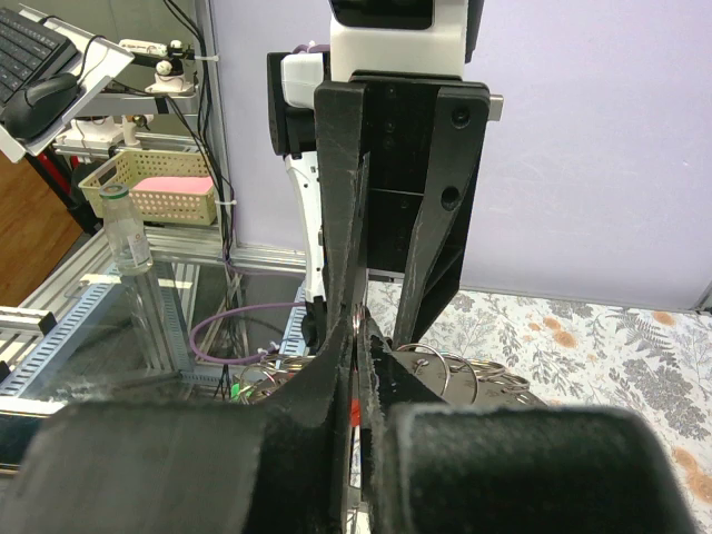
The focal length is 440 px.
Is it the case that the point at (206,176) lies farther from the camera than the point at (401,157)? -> Yes
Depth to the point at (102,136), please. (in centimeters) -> 125.0
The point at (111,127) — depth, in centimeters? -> 128.2
